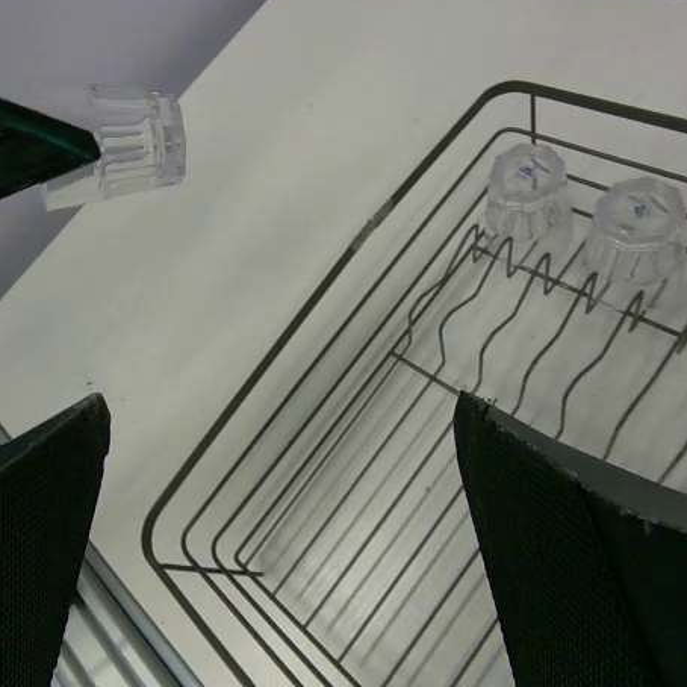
Distance from the claw tips to the dish rack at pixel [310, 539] is estimated at 31.3 cm.
